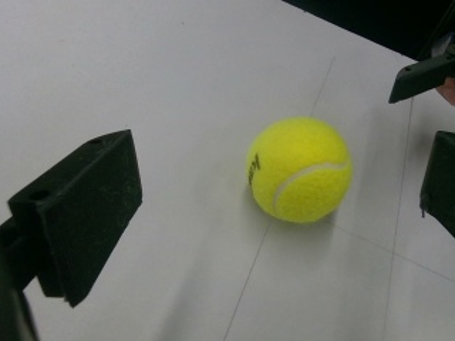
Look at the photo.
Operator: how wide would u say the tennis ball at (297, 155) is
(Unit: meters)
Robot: about 0.063 m
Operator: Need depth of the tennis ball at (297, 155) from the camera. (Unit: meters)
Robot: about 0.171 m
